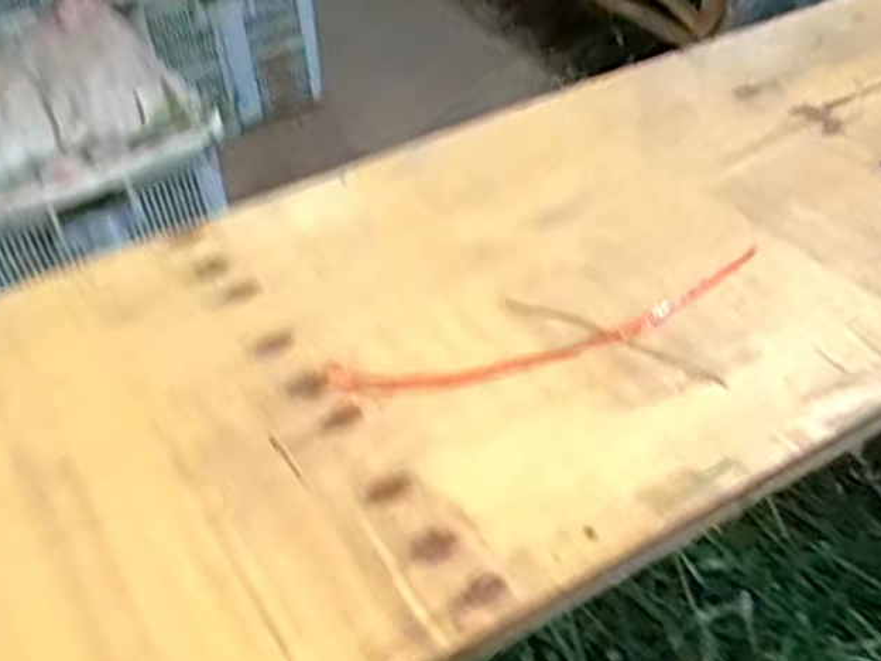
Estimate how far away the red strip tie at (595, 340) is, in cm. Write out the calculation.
Edge pixels: (321, 380), (750, 260)
Actual size ≈ 29.1 cm
Apparent size = √((750 - 321)² + (380 - 260)²) = 445 px
Focal length ≈ 940 px
Depth = focal length × actual size / apparent size = 940 × 29.1 / 445 = 61.5 cm
